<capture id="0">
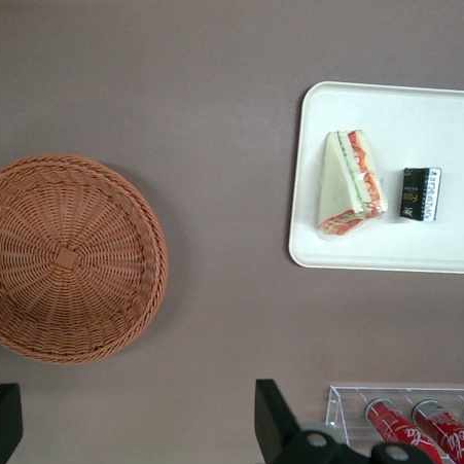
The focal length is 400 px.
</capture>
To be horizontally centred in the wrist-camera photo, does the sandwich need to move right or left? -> left
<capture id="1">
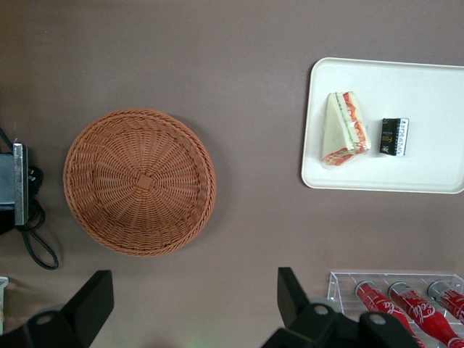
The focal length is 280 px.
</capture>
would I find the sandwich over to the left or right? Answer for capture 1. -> right
